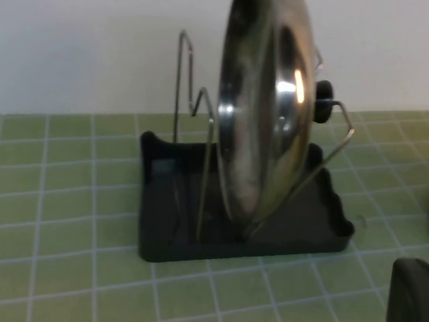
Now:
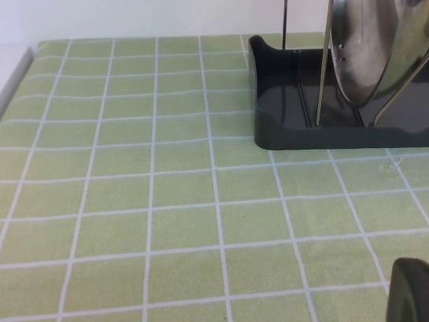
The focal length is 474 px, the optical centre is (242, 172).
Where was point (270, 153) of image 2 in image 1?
[152, 266]
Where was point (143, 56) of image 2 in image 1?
[31, 141]
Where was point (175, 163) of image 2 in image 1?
[56, 282]
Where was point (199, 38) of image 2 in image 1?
[93, 117]
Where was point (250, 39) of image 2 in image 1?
[142, 135]
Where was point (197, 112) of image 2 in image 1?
[84, 216]
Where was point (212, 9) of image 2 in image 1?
[104, 93]
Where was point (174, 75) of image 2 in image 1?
[62, 167]
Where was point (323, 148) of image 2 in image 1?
[202, 259]
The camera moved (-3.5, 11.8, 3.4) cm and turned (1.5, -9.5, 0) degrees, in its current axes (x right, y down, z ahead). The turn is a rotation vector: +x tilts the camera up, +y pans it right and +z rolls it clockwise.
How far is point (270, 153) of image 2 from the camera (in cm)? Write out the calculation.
Match in image 1: (152, 266)
Lens distortion: small
With the camera's turn undone = (152, 266) rotated by (-1.5, 9.5, 0) degrees = (231, 277)
Shift in y = 277 - 153 = 124 px
Pixels from centre = 277 - 172 = 105 px
Depth = (focal length * move down - pixels from centre * move ahead) / shift = (474 * 11.8 - 105 * 3.4) / 124 = (5593.2 - 357) / 124 = 5236.2 / 124 = 42.2 cm
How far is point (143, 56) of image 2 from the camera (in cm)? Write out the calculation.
Match in image 1: (31, 141)
Lens distortion: small
With the camera's turn undone = (31, 141) rotated by (-1.5, 9.5, 0) degrees = (120, 155)
Shift in y = 155 - 56 = 99 px
Pixels from centre = 155 - 172 = -17 px
Depth = (focal length * move down - pixels from centre * move ahead) / shift = (474 * 11.8 - (-17) * 3.4) / 99 = (5593.2 - (-57.8)) / 99 = 5651 / 99 = 57.1 cm
